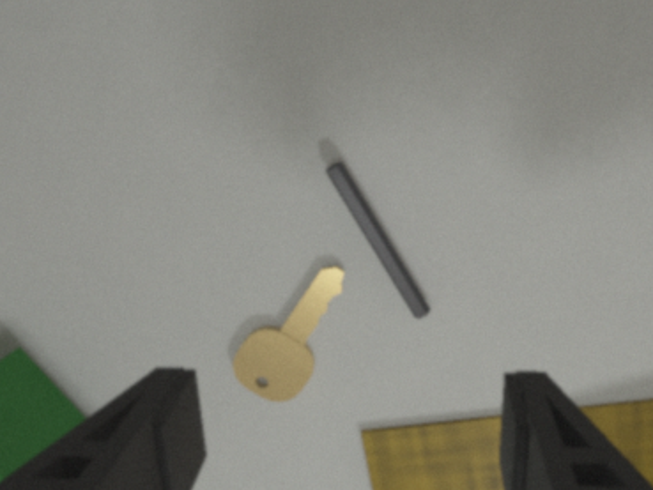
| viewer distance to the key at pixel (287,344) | 21 centimeters. |
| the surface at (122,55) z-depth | 19 centimeters. |
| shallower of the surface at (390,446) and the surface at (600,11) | The surface at (600,11). |
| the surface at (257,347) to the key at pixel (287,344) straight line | 1 centimeter. |
